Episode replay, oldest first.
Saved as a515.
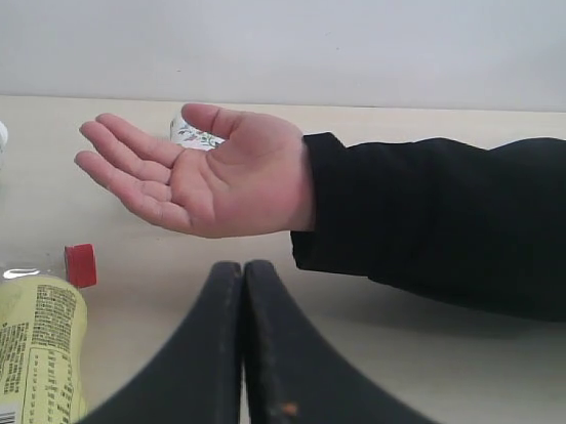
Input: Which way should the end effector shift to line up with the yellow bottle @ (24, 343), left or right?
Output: Left.
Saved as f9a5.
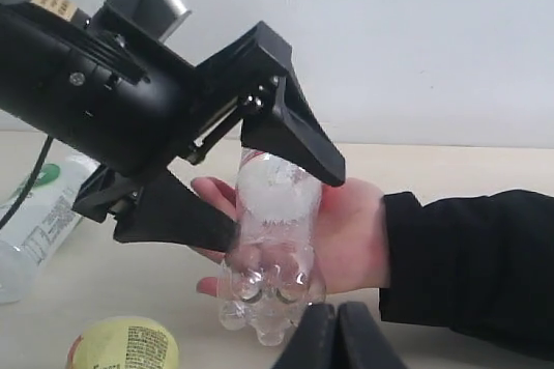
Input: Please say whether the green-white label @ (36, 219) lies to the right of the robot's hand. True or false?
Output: False.
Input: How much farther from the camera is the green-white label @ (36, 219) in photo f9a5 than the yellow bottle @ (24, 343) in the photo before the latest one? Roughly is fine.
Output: 157 millimetres.
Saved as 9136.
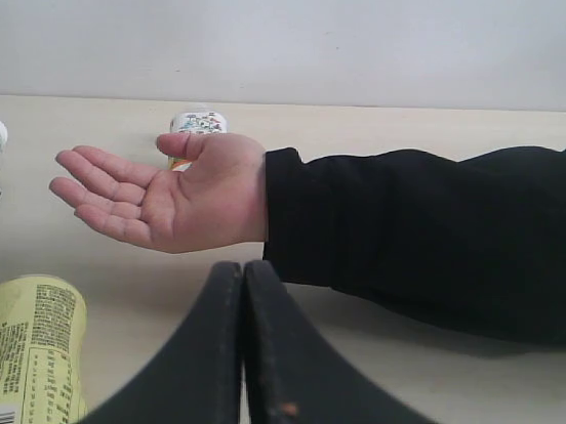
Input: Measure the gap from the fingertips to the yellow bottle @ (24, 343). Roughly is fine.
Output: 200 millimetres.
